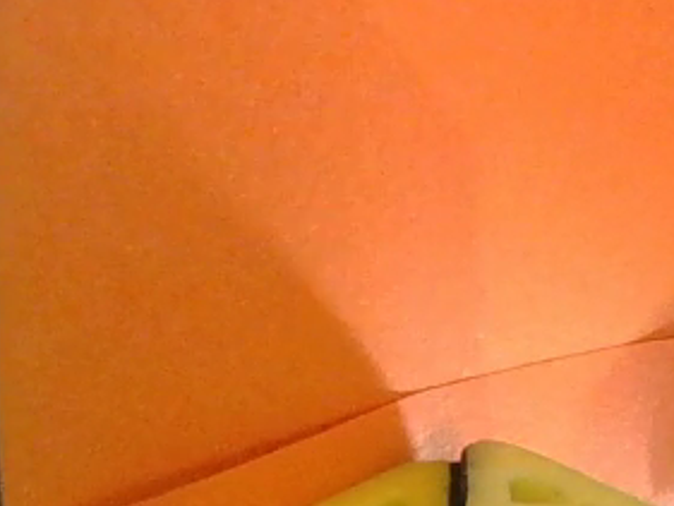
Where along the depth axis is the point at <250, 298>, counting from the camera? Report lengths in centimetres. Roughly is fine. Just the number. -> 8
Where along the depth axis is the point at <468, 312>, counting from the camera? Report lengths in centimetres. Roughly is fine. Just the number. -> 9
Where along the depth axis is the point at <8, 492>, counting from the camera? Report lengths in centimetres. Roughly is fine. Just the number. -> 7
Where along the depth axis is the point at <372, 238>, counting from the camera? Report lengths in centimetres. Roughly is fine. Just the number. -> 8
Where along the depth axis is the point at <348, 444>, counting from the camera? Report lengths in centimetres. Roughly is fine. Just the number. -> 9
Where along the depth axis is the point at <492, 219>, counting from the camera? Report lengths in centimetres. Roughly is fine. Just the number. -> 9
